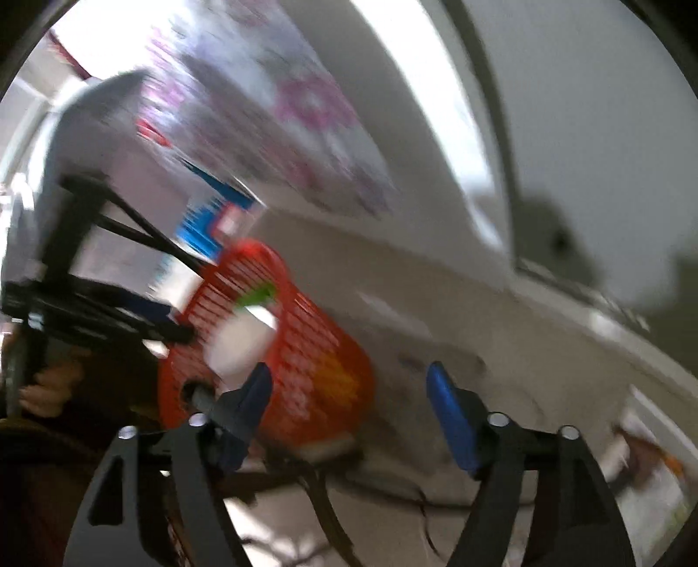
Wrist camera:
Of the point at <539, 212> and the point at <546, 245>, the shallower in depth is the point at <539, 212>.
The distance from the camera to the point at <492, 244> is 0.372 m.
As for the point at <454, 308> and the point at <229, 196>, the farther away is the point at <229, 196>.
The range from the camera to the point at <499, 98> is 0.166 m.
The distance from the camera to the point at <500, 407> comes out to 0.417 m.
